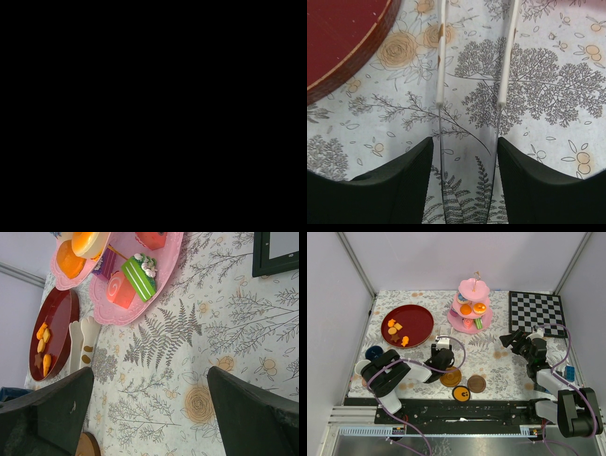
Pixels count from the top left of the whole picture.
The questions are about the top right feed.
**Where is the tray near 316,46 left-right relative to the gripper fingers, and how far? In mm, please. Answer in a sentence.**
Laterally, the tray near 316,46 lies away from the gripper tips by 147 millimeters left.

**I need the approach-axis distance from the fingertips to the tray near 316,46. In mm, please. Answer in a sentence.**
Along where the gripper points, the separation between its tips and the tray near 316,46 is 94 millimeters.

